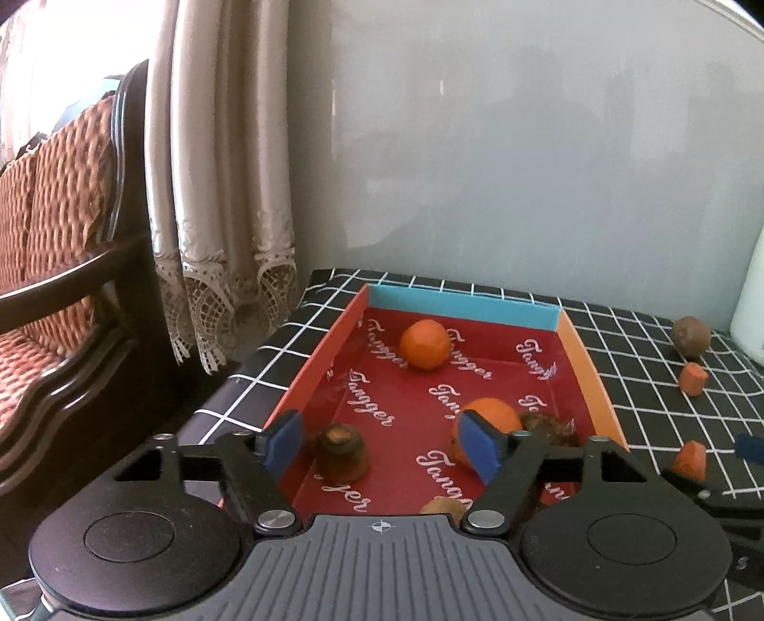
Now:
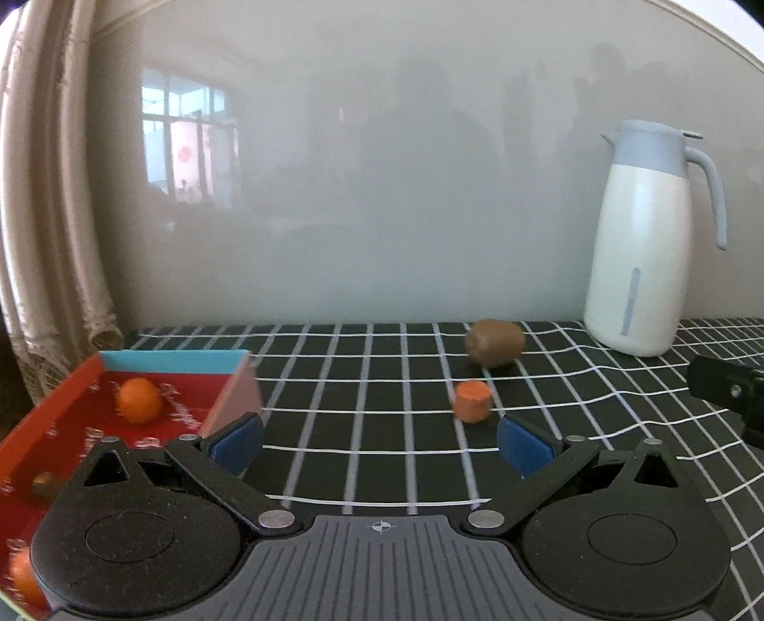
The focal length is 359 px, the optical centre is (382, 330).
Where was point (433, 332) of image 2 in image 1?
[635, 319]
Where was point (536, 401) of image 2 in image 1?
[721, 388]
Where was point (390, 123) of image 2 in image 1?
[621, 128]
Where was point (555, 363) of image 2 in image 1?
[721, 362]
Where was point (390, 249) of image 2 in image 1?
[605, 238]
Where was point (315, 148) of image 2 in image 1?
[556, 131]
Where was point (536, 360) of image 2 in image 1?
[709, 357]
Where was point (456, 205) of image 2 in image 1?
[660, 213]
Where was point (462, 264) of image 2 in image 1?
[655, 265]
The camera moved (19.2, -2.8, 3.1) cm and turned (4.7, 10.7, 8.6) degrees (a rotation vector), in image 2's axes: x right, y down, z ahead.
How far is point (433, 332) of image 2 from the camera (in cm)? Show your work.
Match in image 1: (635, 319)
Lens distortion: too large to triangulate
Depth by eye ≈ 41.2 cm
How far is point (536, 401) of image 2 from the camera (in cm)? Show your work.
Match in image 1: (721, 388)
Lens distortion: too large to triangulate
Depth by eye ≈ 28.5 cm
